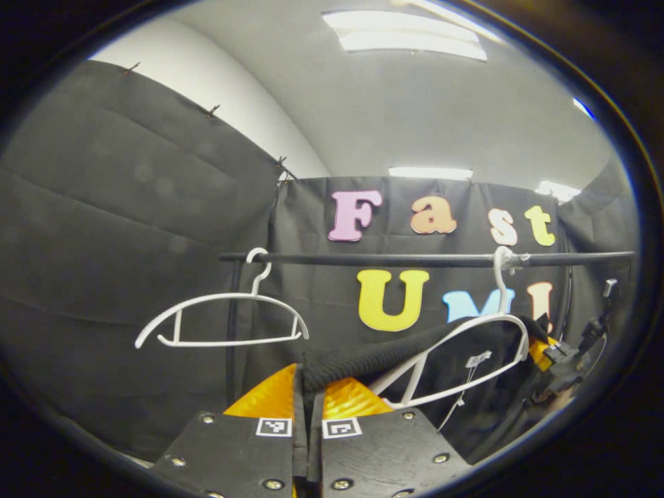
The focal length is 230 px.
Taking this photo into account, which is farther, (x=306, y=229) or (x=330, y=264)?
(x=306, y=229)

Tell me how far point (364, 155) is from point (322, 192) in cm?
200.8

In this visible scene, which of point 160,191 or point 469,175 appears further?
point 469,175

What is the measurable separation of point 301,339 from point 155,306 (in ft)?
2.25

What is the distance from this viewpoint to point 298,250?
1206mm

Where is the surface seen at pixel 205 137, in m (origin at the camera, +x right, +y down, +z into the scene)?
(-0.681, -0.722, 0.936)

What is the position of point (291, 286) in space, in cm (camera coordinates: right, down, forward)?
(-20.4, 21.8, 109.3)

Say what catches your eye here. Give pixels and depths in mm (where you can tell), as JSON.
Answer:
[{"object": "black rail", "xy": [417, 259], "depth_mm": 288}, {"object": "white plastic hanger", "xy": [459, 360]}]

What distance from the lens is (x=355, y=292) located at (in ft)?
3.32

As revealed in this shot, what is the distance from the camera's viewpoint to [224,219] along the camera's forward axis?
1.04 meters

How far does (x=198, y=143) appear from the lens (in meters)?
0.89

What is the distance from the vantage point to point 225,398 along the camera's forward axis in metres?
0.79

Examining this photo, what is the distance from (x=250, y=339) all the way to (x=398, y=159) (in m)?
3.04

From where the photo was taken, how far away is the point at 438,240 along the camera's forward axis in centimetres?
102.2

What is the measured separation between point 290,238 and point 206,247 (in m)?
0.49

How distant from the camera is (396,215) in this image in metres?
1.17

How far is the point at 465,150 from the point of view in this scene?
86.25 inches

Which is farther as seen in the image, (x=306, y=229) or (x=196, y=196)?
(x=306, y=229)
